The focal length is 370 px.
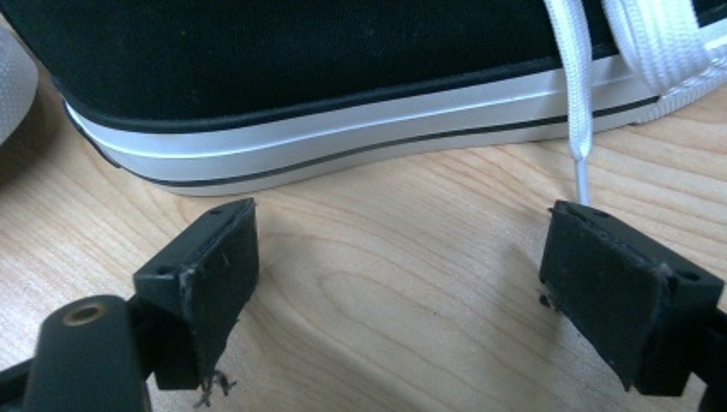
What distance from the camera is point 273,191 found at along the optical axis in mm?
145

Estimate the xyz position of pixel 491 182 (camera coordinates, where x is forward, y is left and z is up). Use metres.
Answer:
(0.144, -0.050, 0.009)

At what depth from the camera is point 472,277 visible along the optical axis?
0.424ft

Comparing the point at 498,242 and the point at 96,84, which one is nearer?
the point at 96,84

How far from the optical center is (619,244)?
0.247 feet

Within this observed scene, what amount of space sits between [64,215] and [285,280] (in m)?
0.095

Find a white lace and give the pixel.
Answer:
[576, 110]

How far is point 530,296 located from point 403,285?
43 millimetres

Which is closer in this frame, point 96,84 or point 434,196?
point 96,84

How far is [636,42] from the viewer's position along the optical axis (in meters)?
0.096

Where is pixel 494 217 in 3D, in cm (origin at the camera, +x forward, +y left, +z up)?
(13.8, -4.9, -0.4)

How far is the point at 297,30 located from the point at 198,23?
0.082 ft

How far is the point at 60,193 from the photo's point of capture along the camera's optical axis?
5.90 inches

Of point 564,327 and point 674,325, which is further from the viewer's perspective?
point 564,327

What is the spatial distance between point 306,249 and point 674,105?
0.152 m

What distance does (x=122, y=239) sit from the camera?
0.141m

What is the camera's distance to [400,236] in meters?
0.136

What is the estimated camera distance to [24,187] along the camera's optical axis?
0.496 feet
